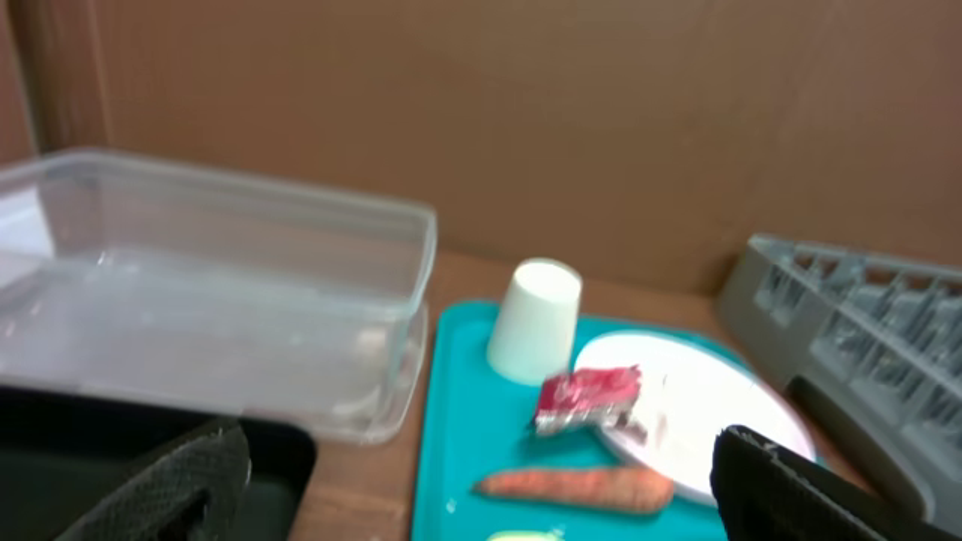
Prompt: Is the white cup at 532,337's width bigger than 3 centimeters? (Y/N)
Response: Y

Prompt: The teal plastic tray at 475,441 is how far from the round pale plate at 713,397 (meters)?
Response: approx 0.222 meters

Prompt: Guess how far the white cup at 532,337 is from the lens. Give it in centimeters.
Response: Close to 39.6 centimeters.

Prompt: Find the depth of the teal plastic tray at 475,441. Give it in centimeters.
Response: It's roughly 34.0 centimeters from the lens.

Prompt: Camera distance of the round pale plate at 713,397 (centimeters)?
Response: 42.3 centimeters from the camera.

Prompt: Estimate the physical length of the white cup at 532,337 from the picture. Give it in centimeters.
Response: Maybe 10.5 centimeters.

